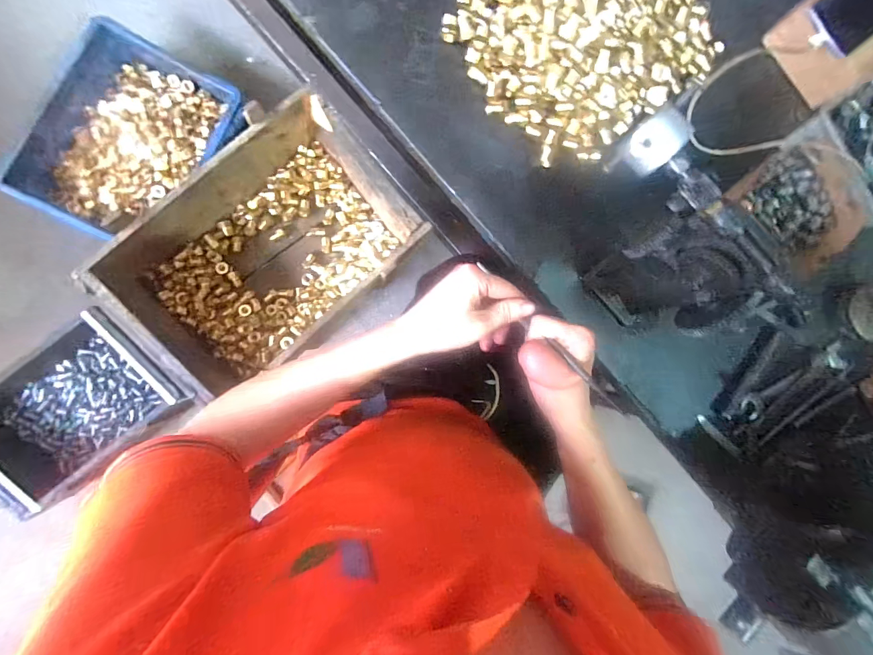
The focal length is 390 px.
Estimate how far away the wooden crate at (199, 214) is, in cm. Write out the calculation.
Opposite edges: (139, 345), (366, 152)
Actual size ≈ 41.3 cm
Size in pixels = √((366 - 139)² + (345 - 152)²) = 298 px
Distance from the camera = focal length · actual size / size in pixels = 390 · 41.3 / 298 = 54.1 cm
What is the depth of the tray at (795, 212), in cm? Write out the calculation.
Opposite edges: (769, 236), (855, 159)
Actual size ≈ 14.5 cm
Size in pixels = √((855 - 769)² + (236 - 159)²) = 115 px
Distance from the camera = focal length · actual size / size in pixels = 390 · 14.5 / 115 = 49.2 cm
